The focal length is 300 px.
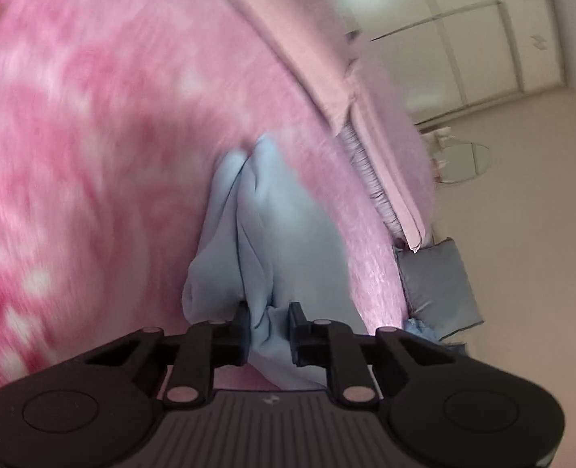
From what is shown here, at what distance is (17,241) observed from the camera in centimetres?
8.3

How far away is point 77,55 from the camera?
4.70 inches

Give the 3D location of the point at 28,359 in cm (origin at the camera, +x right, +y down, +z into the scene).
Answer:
(-9.7, 4.8, 7.4)

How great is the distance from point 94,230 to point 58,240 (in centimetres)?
2.0

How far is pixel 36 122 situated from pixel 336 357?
6.13 inches

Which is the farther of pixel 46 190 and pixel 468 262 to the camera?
pixel 468 262

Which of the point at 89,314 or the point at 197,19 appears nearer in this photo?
the point at 89,314

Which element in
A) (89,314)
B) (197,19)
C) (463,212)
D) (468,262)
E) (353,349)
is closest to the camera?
(353,349)

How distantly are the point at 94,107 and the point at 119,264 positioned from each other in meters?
0.087

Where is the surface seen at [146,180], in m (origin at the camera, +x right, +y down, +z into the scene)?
(-0.079, -0.030, 0.154)

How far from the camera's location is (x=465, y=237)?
1571 millimetres

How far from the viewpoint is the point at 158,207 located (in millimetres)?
158

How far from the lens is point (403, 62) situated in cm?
188.9

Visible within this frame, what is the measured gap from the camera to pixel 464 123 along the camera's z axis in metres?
2.081

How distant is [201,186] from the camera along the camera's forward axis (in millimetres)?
195

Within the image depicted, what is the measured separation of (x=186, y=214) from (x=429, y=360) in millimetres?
152

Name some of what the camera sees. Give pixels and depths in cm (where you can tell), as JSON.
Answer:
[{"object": "pale blue garment", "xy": [284, 235]}, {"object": "pink bed", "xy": [75, 138], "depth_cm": 11.6}]

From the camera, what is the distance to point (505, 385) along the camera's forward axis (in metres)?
0.054
